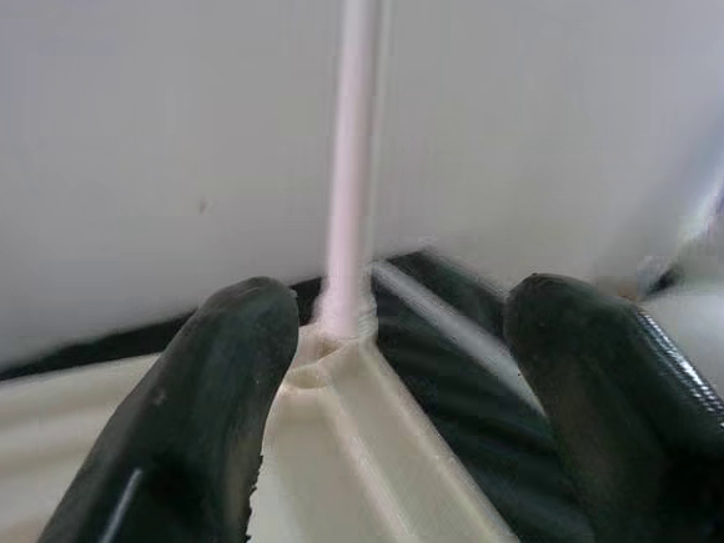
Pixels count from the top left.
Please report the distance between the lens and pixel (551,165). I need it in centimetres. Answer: 77.2 cm.
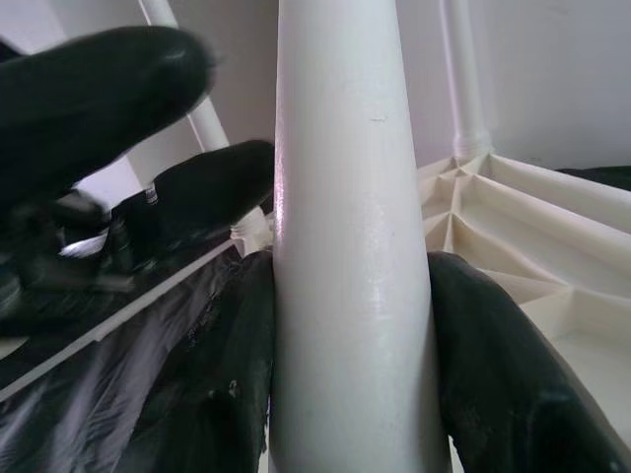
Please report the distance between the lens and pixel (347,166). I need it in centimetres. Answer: 7.7 cm.
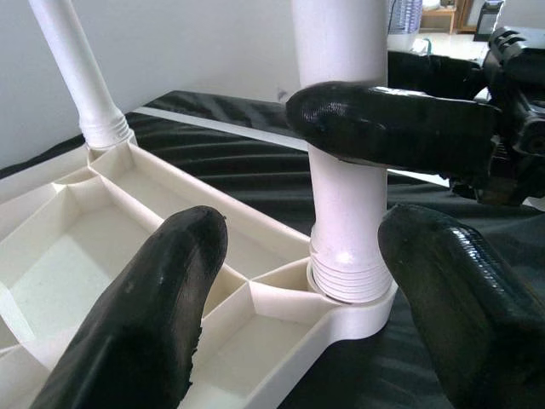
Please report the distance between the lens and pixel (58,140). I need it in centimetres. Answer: 48.7 cm.
